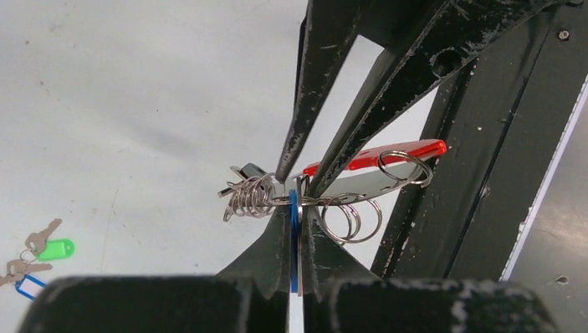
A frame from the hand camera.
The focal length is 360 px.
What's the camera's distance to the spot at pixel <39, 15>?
41 cm
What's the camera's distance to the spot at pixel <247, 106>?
41 cm
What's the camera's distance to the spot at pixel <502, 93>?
39 cm
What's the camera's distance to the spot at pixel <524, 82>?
38 cm
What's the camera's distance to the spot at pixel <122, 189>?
42 cm
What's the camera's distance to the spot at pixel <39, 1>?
41 cm
